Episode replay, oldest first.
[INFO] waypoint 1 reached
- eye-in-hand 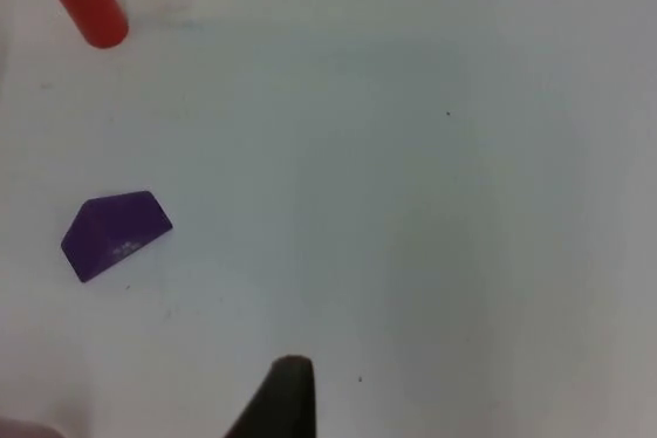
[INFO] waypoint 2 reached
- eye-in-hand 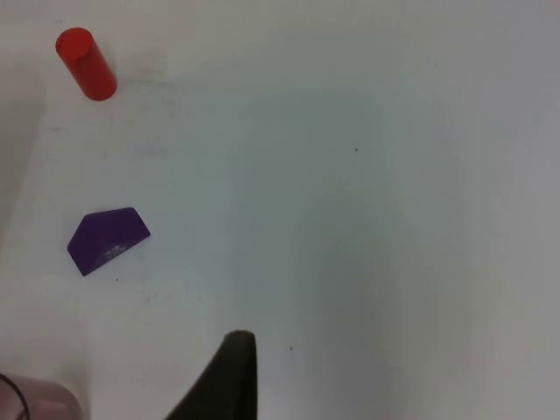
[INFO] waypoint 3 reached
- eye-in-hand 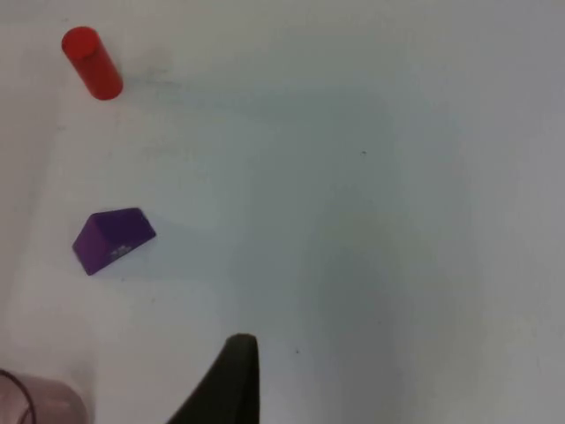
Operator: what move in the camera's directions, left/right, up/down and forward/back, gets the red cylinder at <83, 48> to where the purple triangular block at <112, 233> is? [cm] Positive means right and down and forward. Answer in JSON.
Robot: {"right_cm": 2.7, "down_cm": 14.0, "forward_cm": -1.7}
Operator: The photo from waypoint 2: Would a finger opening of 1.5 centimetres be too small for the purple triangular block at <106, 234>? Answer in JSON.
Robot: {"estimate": true}
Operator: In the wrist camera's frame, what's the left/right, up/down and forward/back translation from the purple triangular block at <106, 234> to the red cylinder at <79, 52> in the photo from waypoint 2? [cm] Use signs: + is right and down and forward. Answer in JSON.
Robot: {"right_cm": -2.5, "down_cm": -13.8, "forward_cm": 1.7}
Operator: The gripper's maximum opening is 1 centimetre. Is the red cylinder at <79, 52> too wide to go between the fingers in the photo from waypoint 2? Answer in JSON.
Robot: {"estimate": true}
